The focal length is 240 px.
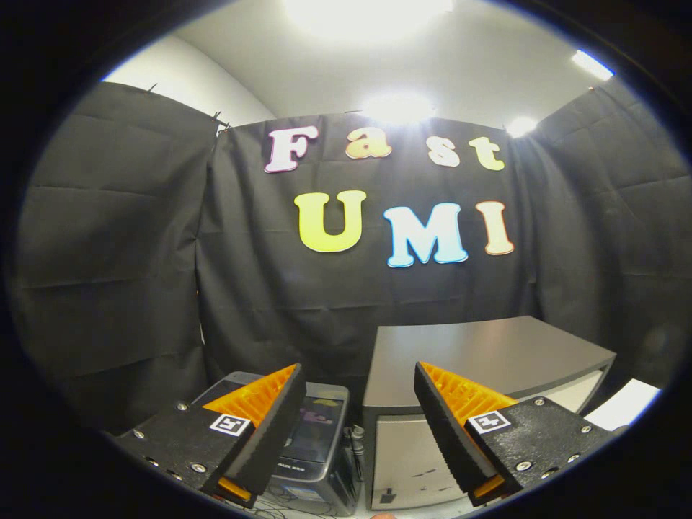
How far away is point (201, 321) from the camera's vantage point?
90.5 centimetres

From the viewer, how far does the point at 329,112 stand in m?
2.30

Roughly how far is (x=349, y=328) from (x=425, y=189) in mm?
814

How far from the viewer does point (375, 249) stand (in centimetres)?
104.7

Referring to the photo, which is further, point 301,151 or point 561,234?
point 301,151

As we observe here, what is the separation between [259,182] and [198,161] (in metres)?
0.40

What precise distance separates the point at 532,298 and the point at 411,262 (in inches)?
25.93

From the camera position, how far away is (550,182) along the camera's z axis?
774 millimetres

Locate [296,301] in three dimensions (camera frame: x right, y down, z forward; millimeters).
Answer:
(-220, 211, 1011)

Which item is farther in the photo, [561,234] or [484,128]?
[484,128]

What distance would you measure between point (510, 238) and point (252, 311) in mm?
1270

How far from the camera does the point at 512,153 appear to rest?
994mm

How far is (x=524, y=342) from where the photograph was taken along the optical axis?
0.988 feet

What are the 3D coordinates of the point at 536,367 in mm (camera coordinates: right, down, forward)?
(259, 170, 209)

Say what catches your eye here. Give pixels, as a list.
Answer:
- grey cabinet (488,360)

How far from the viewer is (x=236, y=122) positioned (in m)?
1.35

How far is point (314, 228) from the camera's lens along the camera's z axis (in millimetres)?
1064

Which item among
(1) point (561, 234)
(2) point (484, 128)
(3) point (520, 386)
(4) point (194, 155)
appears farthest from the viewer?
(2) point (484, 128)
